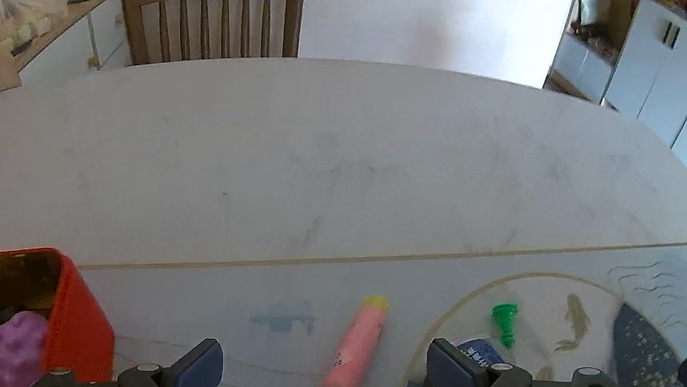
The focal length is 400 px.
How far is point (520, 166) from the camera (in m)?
0.338
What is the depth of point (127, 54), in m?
0.838
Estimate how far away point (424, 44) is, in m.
1.047
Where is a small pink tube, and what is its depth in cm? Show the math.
Location: (343, 382)
Endpoints: (342, 340), (372, 355)
Size in pixels = √((372 - 342)² + (355 - 340)²) = 34 px
Actual size ≈ 1.7 cm
Depth = focal length · actual size / size in pixels = 400 · 1.7 / 34 = 20.0 cm
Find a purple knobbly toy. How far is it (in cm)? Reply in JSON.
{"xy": [12, 352], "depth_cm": 13.0}
